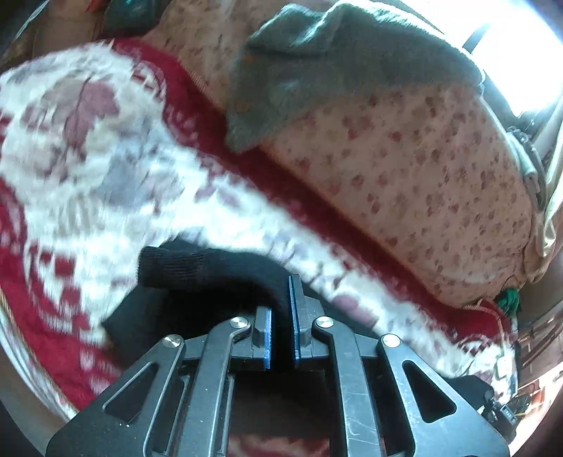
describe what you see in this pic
A dark gripper is over a dark piece of clothing on a red and white patterned cover, with a pinkish floral padded surface and a grey-green cloth behind it.
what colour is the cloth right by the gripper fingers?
The cloth by the gripper fingers is black.
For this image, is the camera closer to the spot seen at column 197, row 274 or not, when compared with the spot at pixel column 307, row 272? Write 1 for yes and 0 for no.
1
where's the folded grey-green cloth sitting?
It's draped over the top of the pinkish floral cushioned surface.
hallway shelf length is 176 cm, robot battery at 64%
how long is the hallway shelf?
The hallway shelf is 176 cm long.
